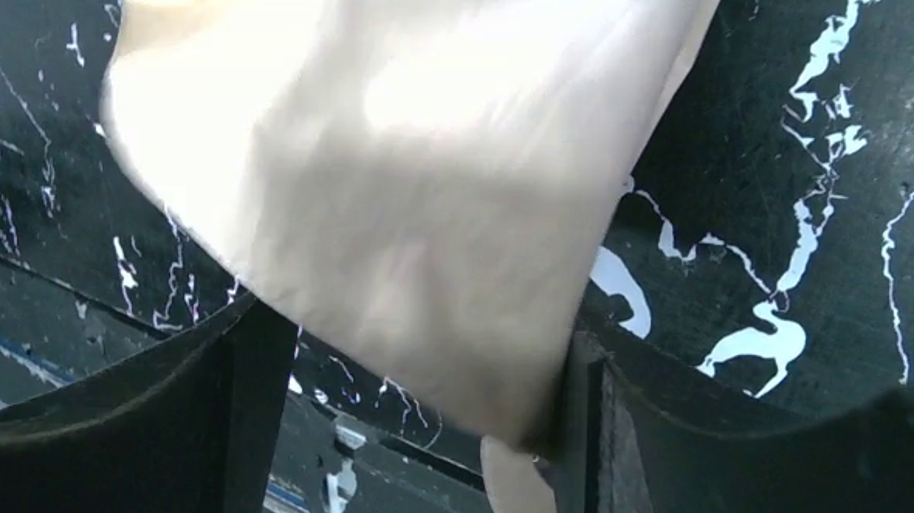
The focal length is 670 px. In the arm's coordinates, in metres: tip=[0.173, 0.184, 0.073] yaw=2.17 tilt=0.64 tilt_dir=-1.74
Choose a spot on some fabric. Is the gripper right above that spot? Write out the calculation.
Fabric: at (420, 2)
Spot straight below the gripper: (412, 290)
Gap right in the image ≈ -0.003 m
Gap up in the image ≈ 0.061 m
Image right, in the arm's axes = (cos(yaw), sin(yaw)) = (cos(2.17), sin(2.17)) = (-0.564, 0.826)
Image up, in the arm's axes = (-sin(yaw), cos(yaw)) = (-0.826, -0.564)
Move = gap right × image right + gap up × image up = -0.003 × (-0.564, 0.826) + 0.061 × (-0.826, -0.564) = (-0.049, -0.037) m
New position = tip + move = (0.173, 0.184) + (-0.049, -0.037) = (0.124, 0.147) m
Distance to move = √((-0.049)² + (-0.037)²) = 0.061 m
Lined up (within 0.02 m)? 0.061 ≥ 0.02, so no
